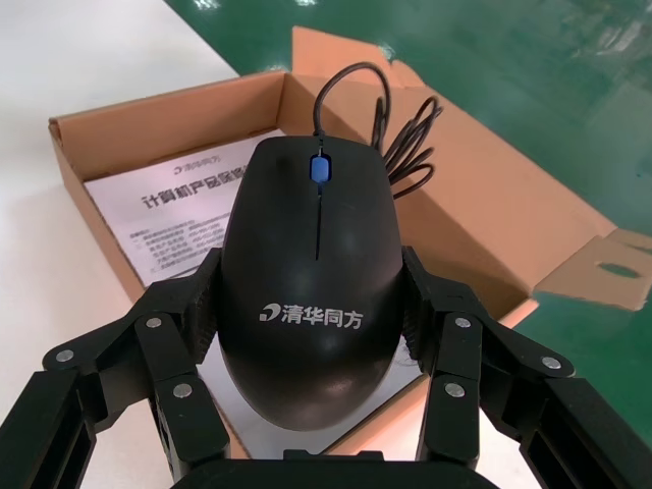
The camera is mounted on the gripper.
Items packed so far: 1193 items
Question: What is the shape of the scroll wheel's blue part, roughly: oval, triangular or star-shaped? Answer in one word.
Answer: Oval

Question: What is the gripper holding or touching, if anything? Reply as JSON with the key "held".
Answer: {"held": "computer mouse"}

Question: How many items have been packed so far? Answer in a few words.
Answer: 1193 items

Question: Between the spot at pixel 394,435 and the mouse at 306,246, what's the distance (cm)? Format: JSON
Answer: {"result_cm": 15.3}

Question: How far does the spot at pixel 163,216 lie from the point of view of this shot (cm)? Format: JSON
Answer: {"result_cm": 26.3}

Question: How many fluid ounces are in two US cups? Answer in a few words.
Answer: 16 fluid ounces

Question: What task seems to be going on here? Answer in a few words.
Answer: Packing or unpacking a computer mouse

